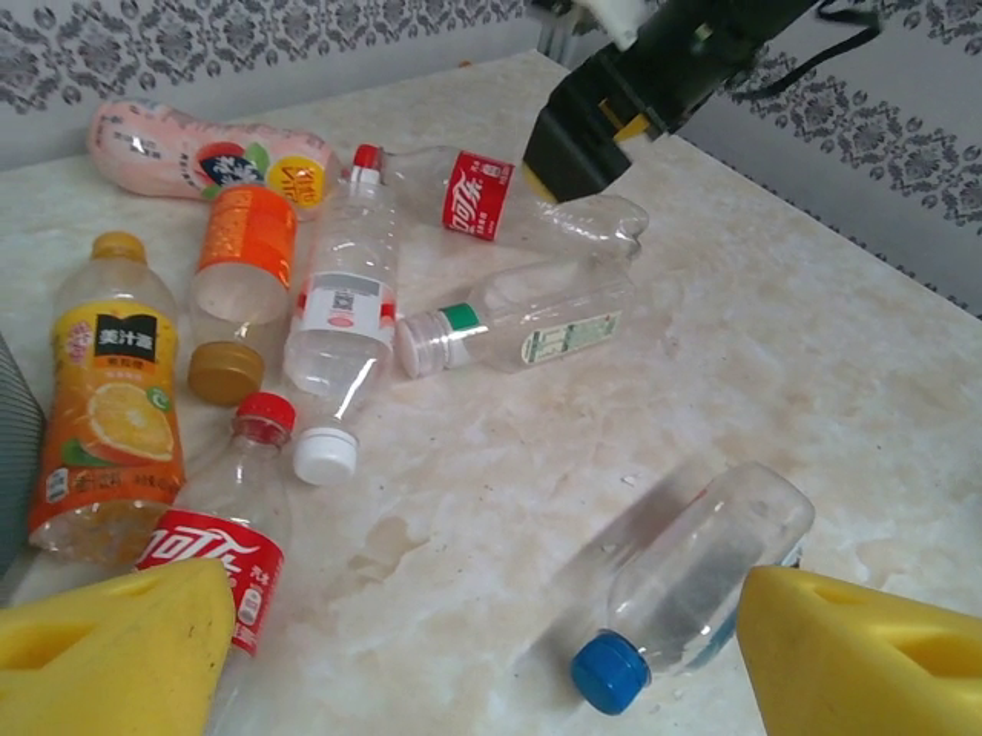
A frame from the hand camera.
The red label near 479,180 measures 4 cm across.
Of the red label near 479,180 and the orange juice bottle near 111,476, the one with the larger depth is the red label.
